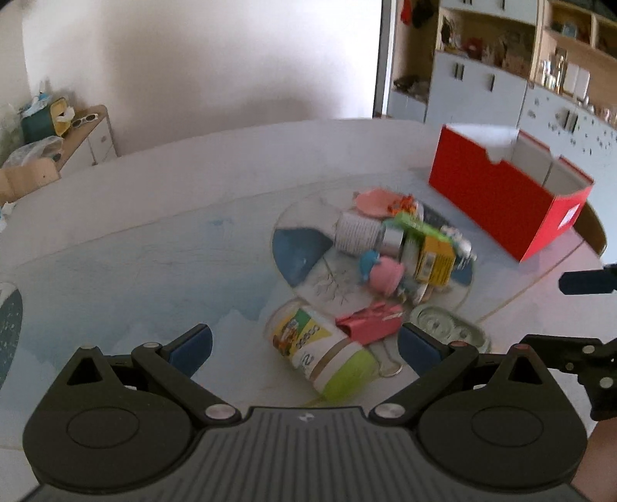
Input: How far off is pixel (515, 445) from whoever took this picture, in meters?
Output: 0.039 metres.
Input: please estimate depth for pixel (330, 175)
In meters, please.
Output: 0.443 metres.
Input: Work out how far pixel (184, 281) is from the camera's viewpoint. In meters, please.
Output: 0.282 metres.
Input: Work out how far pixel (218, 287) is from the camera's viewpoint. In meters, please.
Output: 0.278 metres.
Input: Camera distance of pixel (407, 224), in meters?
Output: 0.301 metres.
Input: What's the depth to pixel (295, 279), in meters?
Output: 0.288 metres.
